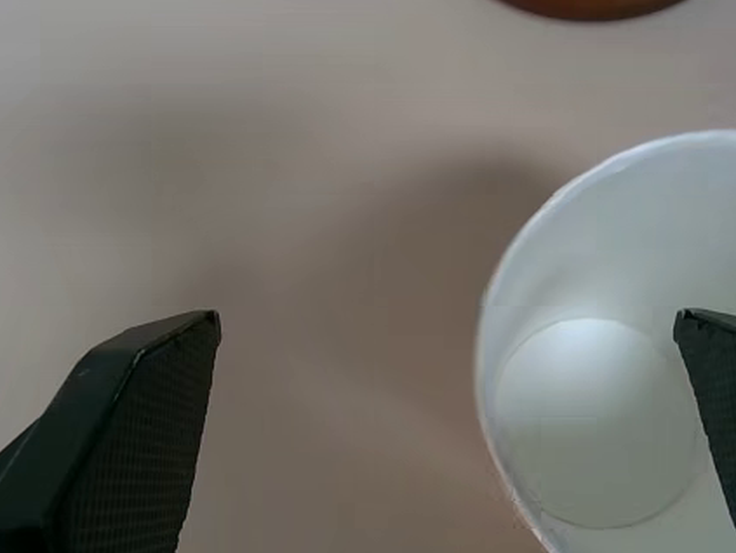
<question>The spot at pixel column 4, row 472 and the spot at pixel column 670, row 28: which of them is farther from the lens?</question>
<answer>the spot at pixel column 670, row 28</answer>
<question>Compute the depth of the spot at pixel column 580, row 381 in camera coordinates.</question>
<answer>179 millimetres</answer>
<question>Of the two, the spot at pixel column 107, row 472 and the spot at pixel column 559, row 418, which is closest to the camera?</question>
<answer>the spot at pixel column 107, row 472</answer>
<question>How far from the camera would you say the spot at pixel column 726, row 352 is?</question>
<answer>90 millimetres</answer>
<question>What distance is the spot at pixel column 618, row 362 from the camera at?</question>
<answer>180 millimetres</answer>
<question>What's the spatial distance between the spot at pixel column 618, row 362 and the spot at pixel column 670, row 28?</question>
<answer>109 millimetres</answer>
